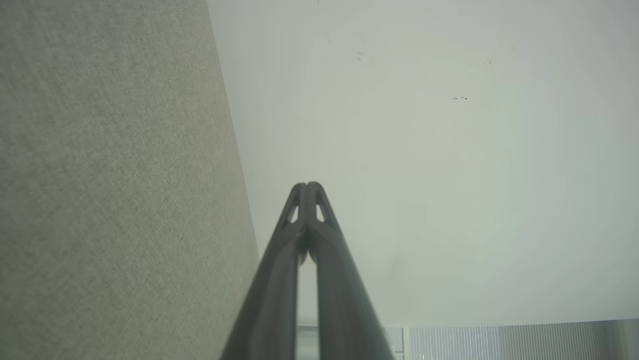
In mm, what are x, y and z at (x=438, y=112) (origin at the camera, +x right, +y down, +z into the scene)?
(306, -151, 616)

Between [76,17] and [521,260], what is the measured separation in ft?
3.97

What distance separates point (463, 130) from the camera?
64.4 centimetres

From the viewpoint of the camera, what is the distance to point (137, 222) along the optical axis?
0.595ft

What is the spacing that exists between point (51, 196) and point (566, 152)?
103.3 cm

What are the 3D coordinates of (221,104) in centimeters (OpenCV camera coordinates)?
(-13.4, -9.4, 34.1)

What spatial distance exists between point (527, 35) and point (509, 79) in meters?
0.10

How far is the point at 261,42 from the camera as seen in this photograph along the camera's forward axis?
52.4cm

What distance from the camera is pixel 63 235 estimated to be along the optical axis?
0.422 feet

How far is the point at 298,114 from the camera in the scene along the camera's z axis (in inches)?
24.20

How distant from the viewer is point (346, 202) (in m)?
0.77

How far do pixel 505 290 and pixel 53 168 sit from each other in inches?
49.42

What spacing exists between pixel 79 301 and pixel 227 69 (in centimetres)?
52.2

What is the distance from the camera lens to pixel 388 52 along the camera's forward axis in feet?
1.78

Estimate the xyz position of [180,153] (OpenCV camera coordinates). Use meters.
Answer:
(-0.134, -0.018, 0.238)

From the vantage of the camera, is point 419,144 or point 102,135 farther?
point 419,144

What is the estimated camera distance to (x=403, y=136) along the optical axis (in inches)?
25.71

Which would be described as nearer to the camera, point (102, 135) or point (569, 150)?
point (102, 135)

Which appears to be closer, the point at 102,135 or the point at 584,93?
the point at 102,135

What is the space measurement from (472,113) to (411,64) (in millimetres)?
214

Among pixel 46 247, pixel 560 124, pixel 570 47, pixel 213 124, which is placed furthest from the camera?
pixel 560 124

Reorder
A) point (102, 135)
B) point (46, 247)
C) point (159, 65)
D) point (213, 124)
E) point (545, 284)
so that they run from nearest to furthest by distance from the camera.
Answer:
point (46, 247) < point (102, 135) < point (159, 65) < point (213, 124) < point (545, 284)

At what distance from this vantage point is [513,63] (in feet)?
1.80
